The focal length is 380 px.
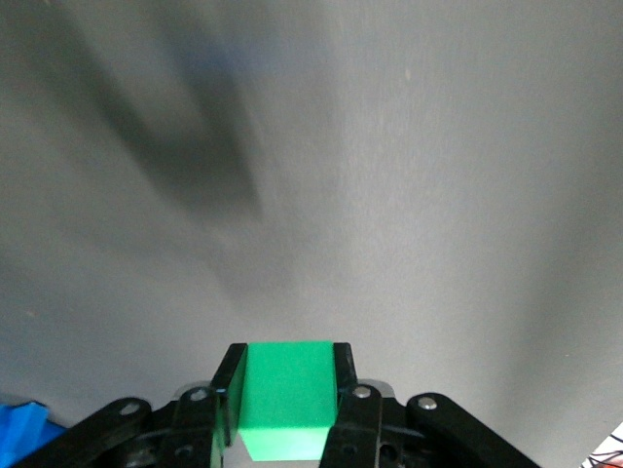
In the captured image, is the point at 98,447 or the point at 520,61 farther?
the point at 520,61

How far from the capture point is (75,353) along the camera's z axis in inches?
10.36

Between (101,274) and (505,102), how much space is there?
23.0cm

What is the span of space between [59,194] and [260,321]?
0.144 metres

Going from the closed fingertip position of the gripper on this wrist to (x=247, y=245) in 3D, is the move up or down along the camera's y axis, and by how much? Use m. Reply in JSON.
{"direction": "up", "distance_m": 0.058}

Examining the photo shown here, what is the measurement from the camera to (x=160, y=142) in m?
0.165

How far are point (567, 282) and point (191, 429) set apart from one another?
0.287 m

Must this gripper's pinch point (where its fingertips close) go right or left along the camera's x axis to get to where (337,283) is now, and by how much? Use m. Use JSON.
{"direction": "right", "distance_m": 0.025}

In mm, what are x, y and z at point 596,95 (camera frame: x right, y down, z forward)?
(132, -67, 175)

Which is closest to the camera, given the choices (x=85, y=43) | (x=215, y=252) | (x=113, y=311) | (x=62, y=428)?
(x=85, y=43)

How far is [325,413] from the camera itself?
13.1 centimetres

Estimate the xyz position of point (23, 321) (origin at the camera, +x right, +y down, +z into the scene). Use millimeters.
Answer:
(-182, 52, 234)

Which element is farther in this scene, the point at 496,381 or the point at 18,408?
the point at 496,381

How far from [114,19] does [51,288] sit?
0.523 feet

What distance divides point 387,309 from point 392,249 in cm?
6.2

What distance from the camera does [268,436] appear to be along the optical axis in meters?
0.130

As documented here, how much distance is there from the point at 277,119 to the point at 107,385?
0.262m

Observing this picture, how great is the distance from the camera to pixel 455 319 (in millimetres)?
293

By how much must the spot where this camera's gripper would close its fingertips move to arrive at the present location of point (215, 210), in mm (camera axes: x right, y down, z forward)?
(-40, -77, 30)

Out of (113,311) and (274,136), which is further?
(113,311)

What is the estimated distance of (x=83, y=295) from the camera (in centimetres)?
22.5

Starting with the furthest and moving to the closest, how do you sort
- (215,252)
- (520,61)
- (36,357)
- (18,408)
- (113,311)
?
(18,408) → (36,357) → (113,311) → (215,252) → (520,61)

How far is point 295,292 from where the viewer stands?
247 millimetres

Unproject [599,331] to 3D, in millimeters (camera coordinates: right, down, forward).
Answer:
(258, 85, 339)

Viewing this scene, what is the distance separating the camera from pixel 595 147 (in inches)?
7.71

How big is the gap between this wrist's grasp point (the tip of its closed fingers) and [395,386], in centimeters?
23.4

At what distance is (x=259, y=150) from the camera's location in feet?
0.569
